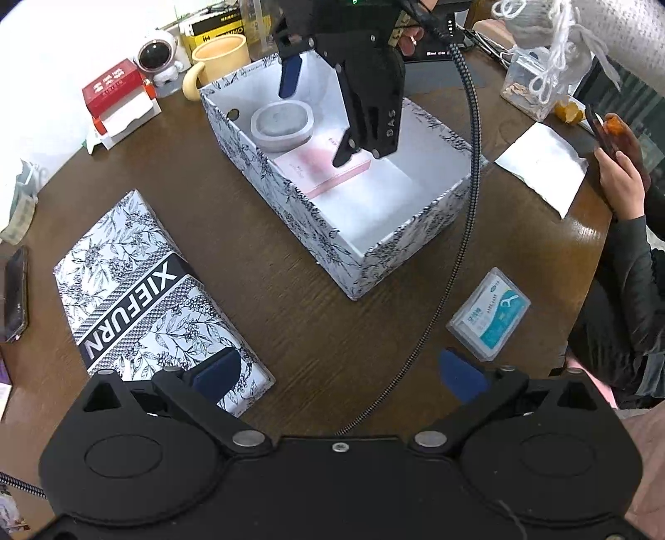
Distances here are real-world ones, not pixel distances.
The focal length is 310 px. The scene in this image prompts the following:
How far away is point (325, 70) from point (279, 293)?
275 millimetres

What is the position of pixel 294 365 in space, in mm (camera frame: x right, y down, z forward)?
(-41, 82, 269)

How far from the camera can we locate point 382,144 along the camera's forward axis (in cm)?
20.1

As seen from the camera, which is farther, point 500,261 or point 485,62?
point 485,62

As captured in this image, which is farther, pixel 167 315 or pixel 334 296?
pixel 334 296

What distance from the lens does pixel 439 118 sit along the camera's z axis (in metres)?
0.395

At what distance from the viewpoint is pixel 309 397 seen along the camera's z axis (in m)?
0.258

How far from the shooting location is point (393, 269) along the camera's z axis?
0.964ft

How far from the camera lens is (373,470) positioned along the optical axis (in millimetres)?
49

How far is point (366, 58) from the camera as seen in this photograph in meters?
0.165

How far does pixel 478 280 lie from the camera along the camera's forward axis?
0.991 ft

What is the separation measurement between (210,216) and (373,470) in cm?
33.4

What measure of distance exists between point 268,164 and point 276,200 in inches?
2.28

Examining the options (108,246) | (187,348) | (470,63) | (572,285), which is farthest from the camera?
(470,63)

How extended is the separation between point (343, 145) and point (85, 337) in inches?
12.33

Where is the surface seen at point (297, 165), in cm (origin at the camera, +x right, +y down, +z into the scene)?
(-4.8, -12.2, 33.2)

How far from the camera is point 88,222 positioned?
0.328 m

